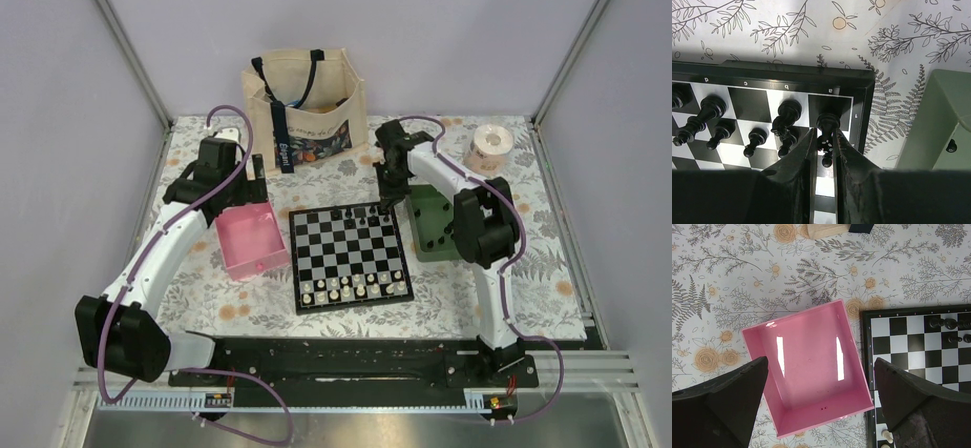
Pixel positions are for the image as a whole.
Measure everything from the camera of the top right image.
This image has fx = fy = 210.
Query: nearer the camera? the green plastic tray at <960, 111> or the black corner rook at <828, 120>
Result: the green plastic tray
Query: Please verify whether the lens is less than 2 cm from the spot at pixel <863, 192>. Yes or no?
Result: no
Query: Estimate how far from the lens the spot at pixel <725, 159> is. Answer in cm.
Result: 21.8 cm
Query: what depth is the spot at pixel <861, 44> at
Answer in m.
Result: 0.143 m
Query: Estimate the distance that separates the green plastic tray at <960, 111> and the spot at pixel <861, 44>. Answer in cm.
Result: 7.4 cm
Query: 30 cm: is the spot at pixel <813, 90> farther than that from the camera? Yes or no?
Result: no
